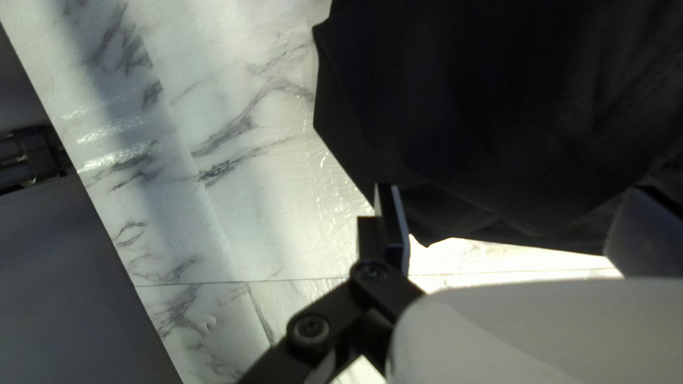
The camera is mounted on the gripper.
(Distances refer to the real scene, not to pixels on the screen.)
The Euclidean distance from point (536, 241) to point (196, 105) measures 24.4 cm.
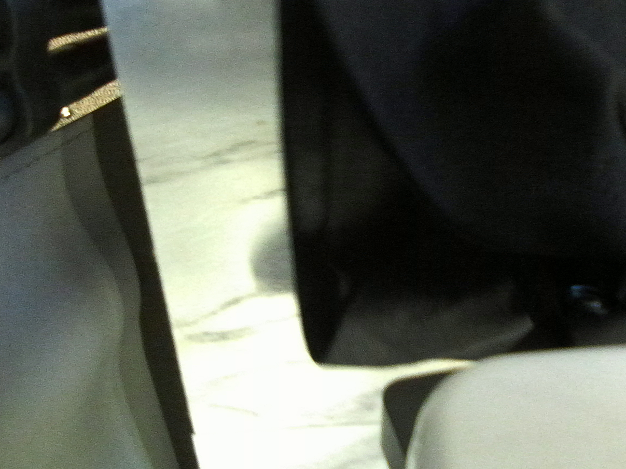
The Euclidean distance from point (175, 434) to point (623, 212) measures 19.8 cm.
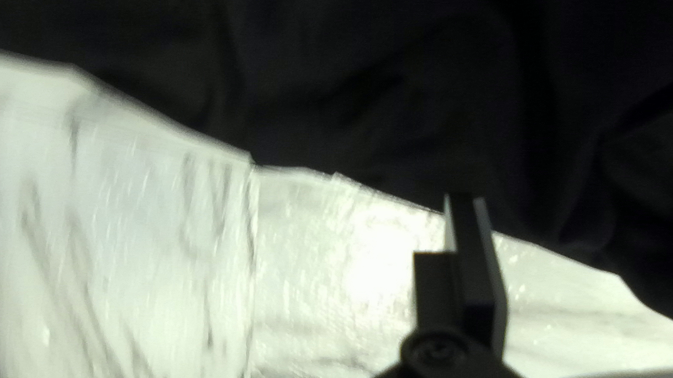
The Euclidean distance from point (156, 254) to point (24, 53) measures 13.1 cm.
